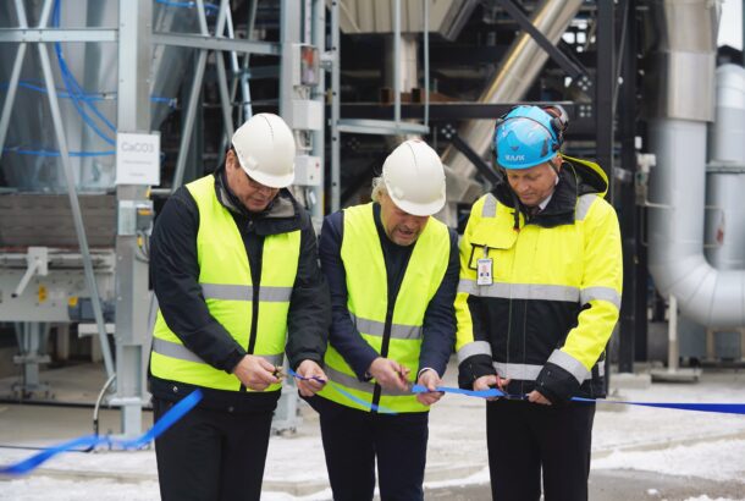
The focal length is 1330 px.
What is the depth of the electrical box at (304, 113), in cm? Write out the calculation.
Endpoints: (290, 115), (324, 115)
Physical size ≈ 23.4 cm
Size in pixels = 324 - 290 = 34 px
Distance = focal length × physical size / size in pixels = 1330 × 23.4 / 34 = 915.4 cm
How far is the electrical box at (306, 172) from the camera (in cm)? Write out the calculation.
Endpoints: (308, 154), (308, 186)
Physical size ≈ 22.1 cm
Size in pixels = 186 - 154 = 32 px
Distance = focal length × physical size / size in pixels = 1330 × 22.1 / 32 = 918.5 cm
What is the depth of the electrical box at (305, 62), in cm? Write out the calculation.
Endpoints: (305, 44), (306, 87)
Physical size ≈ 30.1 cm
Size in pixels = √((306 - 305)² + (87 - 44)²) = 43 px
Distance = focal length × physical size / size in pixels = 1330 × 30.1 / 43 = 931.0 cm
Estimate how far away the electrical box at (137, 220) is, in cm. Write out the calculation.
Endpoints: (117, 217), (154, 217)
Physical size ≈ 23.6 cm
Size in pixels = 154 - 117 = 37 px
Distance = focal length × physical size / size in pixels = 1330 × 23.6 / 37 = 848.3 cm
